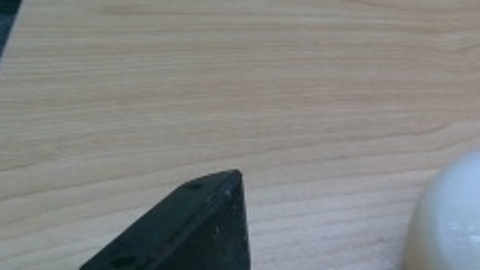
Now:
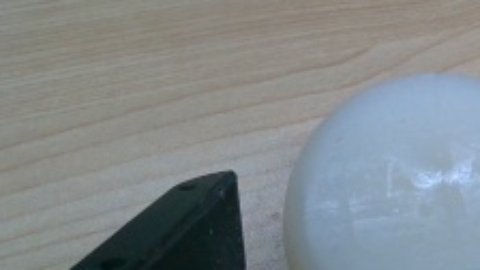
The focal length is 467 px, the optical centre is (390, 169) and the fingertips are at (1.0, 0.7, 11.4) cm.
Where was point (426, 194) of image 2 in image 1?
out of view
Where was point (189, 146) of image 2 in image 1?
[314, 181]
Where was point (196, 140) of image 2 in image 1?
[319, 177]
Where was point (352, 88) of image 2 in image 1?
[438, 152]
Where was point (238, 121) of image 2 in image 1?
[351, 166]
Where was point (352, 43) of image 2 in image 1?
[436, 119]
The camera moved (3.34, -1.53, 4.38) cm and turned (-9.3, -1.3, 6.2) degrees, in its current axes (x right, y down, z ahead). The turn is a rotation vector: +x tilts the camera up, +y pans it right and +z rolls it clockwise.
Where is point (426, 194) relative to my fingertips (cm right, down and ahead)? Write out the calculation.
In image 1: out of view, so can't triangulate
Depth: about 9.2 cm
Right of the camera = (x - centre x) * depth / focal length = (426 - 390) * 9.2 / 467 = 0.7 cm
Down from the camera = (y - centre y) * depth / focal length = (194 - 169) * 9.2 / 467 = 0.5 cm
From the fingertips = (right, down, depth) - fingertips = (0.7, 0.5, 9.2) - (1.0, 0.7, 11.4) = (-0.3, -0.2, -2.2) cm
Would closing now pinch that exact spot? yes
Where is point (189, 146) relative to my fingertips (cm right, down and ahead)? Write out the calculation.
In image 1: (314, 181)
Lens distortion: small
With the camera's turn undone = (314, 181) rotated by (9.3, 1.3, -6.2) degrees = (322, 113)
Shift in x = 322 - 189 = 133 px
Pixels from centre = 322 - 390 = -68 px
Depth = (focal length * move right - pixels from centre * move ahead) / shift = (467 * 3.34 - (-68) * 4.38) / 133 = (1559.78 - (-297.84)) / 133 = 1857.62 / 133 = 14.0 cm
Right of the camera = (x - centre x) * depth / focal length = (189 - 390) * 14.0 / 467 = -6.0 cm
Down from the camera = (y - centre y) * depth / focal length = (146 - 169) * 14.0 / 467 = -0.7 cm
From the fingertips = (right, down, depth) - fingertips = (-6.0, -0.7, 14.0) - (1.0, 0.7, 11.4) = (-7.0, -1.4, 2.6) cm
Would closing now pinch that exact spot? no
